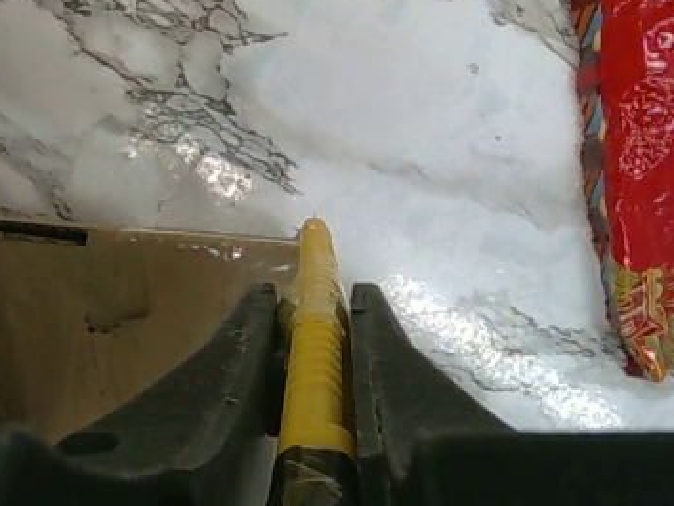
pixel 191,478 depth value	6.2 cm
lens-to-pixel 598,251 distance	27.9 cm
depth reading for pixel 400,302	27.7 cm
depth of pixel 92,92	27.0 cm
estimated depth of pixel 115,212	27.1 cm
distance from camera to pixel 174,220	27.2 cm
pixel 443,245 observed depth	27.8 cm
